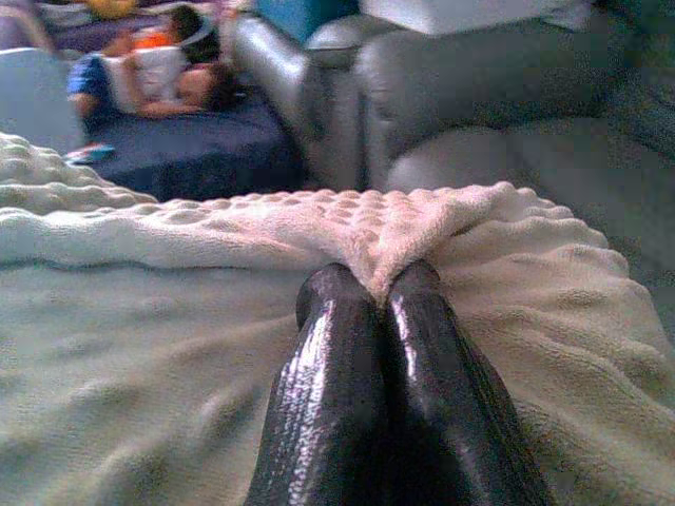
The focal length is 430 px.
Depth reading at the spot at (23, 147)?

It's roughly 20.3 cm from the lens.

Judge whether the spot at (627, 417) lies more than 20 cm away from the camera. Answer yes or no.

No

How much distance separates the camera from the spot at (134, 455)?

That's 7.4 cm.

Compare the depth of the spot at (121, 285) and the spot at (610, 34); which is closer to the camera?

the spot at (121, 285)

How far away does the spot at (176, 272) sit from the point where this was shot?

Around 11.0 cm.

